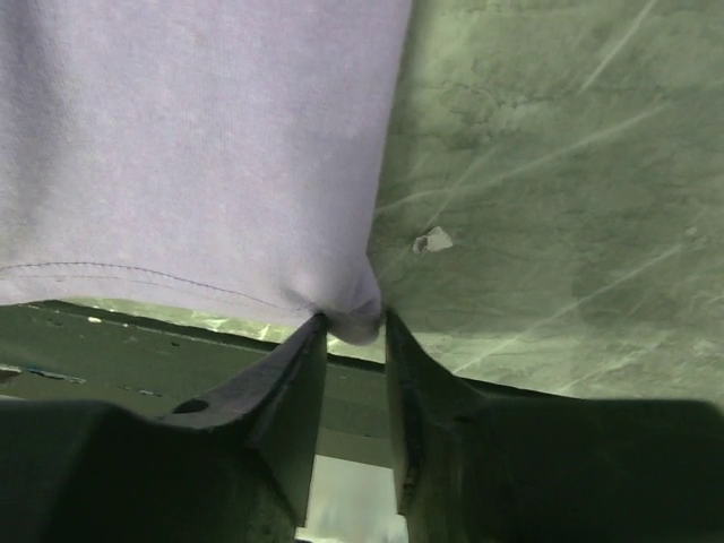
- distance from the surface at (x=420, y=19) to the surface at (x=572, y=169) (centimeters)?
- Approx. 4.4 centimeters.
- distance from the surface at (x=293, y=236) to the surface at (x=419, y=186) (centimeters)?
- Approx. 3.6 centimeters.
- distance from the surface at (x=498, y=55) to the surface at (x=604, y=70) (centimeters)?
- Approx. 1.9 centimeters.
